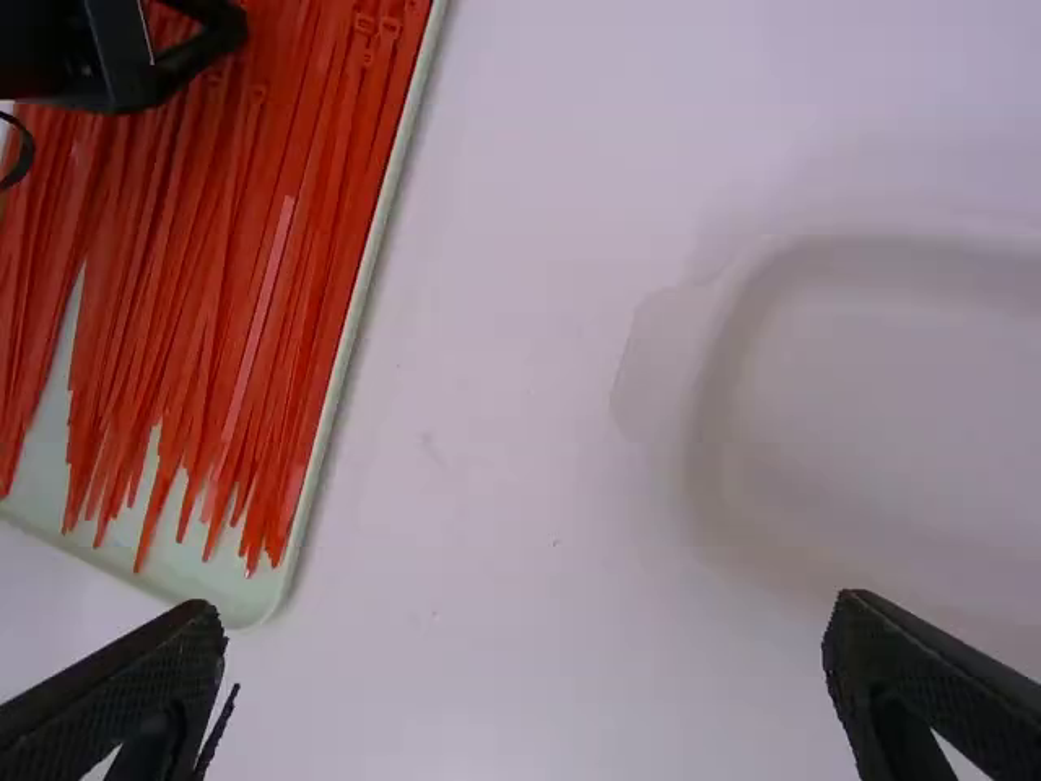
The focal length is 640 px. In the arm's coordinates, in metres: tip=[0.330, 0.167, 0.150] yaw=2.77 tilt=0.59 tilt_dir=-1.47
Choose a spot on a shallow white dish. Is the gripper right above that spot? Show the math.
Shallow white dish: at (174, 573)
Going straight down, the gripper lands at: (657, 506)
Error right in the picture ≈ -0.257 m
Error up in the picture ≈ -0.041 m
Picture right, in the arm's axes = (cos(yaw), sin(yaw)) = (cos(2.77), sin(2.77)) = (-0.932, 0.363)
Picture up, in the arm's axes = (-sin(yaw), cos(yaw)) = (-0.363, -0.932)
Move = error right × picture right + error up × picture up = -0.257 × (-0.932, 0.363) + (-0.041) × (-0.363, -0.932) = (0.254, -0.055) m
Goal = tip + move = (0.330, 0.167) + (0.254, -0.055) = (0.584, 0.112) m
Distance to move = √(0.254² + (-0.055)²) = 0.260 m
Lined up (within 0.02 m)? 0.260 ≥ 0.02, so no
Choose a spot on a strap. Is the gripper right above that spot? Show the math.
Strap: at (20, 174)
Going straight down, the gripper lands at: (657, 506)
Error right in the picture ≈ -0.360 m
Error up in the picture ≈ 0.187 m
Picture right, in the arm's axes = (cos(yaw), sin(yaw)) = (cos(2.77), sin(2.77)) = (-0.932, 0.363)
Picture up, in the arm's axes = (-sin(yaw), cos(yaw)) = (-0.363, -0.932)
Move = error right × picture right + error up × picture up = -0.360 × (-0.932, 0.363) + 0.187 × (-0.363, -0.932) = (0.268, -0.305) m
Goal = tip + move = (0.330, 0.167) + (0.268, -0.305) = (0.598, -0.138) m
Distance to move = √(0.268² + (-0.305)²) = 0.406 m
Lined up (within 0.02 m)? 0.406 ≥ 0.02, so no
